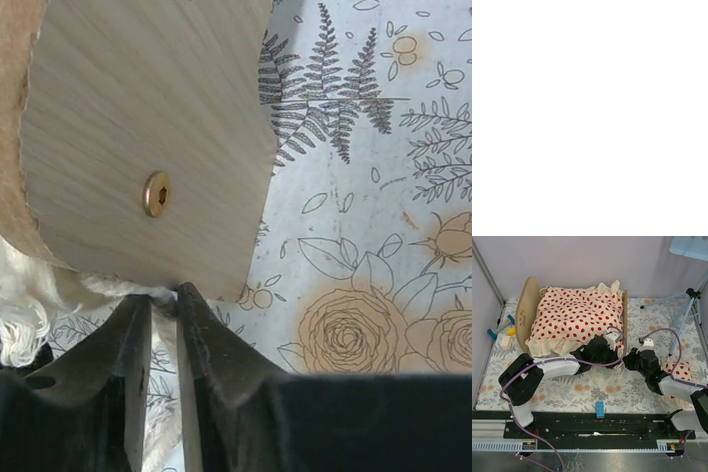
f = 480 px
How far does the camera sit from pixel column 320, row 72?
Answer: 219 mm
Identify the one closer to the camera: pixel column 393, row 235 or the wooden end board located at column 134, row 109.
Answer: the wooden end board located at column 134, row 109
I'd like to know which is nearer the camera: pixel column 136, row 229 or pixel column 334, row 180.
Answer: pixel column 136, row 229
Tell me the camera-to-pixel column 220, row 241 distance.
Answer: 171 mm
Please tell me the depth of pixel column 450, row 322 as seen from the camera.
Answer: 187 mm
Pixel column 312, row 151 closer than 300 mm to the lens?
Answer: yes
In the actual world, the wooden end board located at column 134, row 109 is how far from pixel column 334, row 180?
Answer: 122 mm
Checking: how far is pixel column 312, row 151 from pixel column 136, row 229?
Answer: 120 mm
